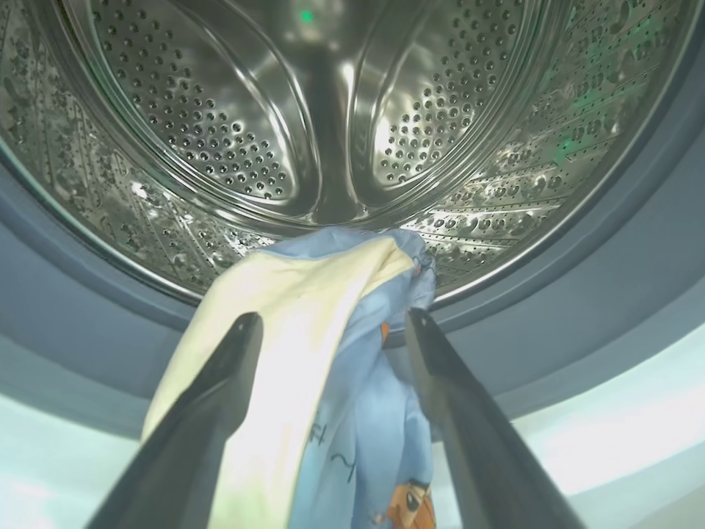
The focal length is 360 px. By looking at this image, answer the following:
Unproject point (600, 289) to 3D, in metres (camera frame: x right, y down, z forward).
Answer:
(0.109, 0.011, 0.164)

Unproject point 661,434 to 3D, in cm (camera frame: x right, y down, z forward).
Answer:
(15.6, 8.6, 18.6)

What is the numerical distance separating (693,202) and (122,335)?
0.25m

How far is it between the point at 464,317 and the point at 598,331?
67 millimetres

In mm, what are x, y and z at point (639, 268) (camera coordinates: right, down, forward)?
(118, 2, 152)

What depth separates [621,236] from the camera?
6.37 inches

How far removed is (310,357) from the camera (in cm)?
13.8

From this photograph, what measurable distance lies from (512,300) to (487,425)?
140 millimetres

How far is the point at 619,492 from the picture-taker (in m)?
0.21

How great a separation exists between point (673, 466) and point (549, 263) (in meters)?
0.13

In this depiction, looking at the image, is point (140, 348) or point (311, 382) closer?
point (311, 382)

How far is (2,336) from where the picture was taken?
12.3cm

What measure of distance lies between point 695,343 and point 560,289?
54 millimetres

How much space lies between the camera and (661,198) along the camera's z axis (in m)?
0.15

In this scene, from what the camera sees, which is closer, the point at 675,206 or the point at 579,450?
the point at 675,206

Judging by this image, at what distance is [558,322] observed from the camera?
0.17 m

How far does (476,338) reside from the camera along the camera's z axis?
7.70 inches

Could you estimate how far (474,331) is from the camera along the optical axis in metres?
0.20

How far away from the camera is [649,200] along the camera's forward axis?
0.15m
